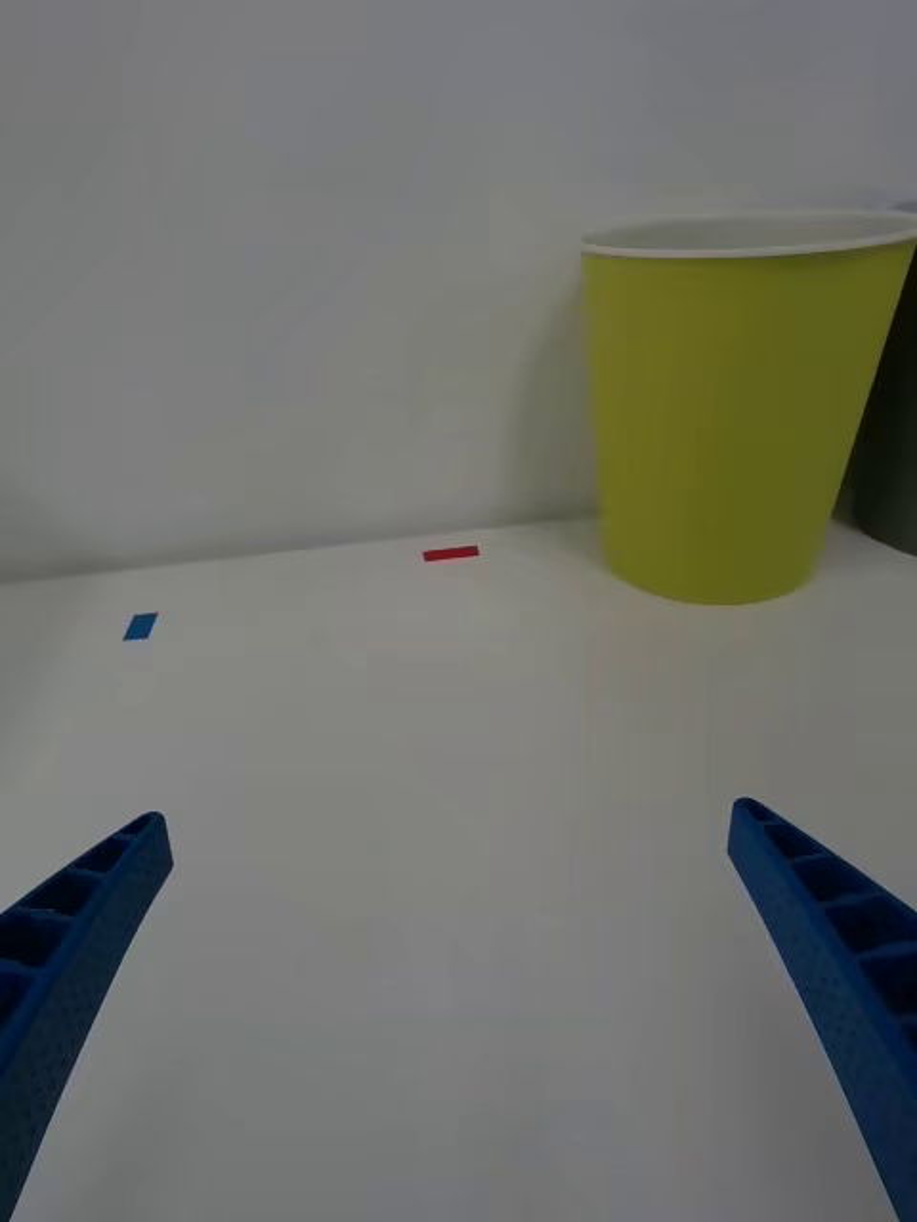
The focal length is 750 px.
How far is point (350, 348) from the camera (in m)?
0.576
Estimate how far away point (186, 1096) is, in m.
0.263
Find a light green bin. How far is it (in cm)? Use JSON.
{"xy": [738, 411], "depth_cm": 44.4}
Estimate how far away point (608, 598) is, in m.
0.548
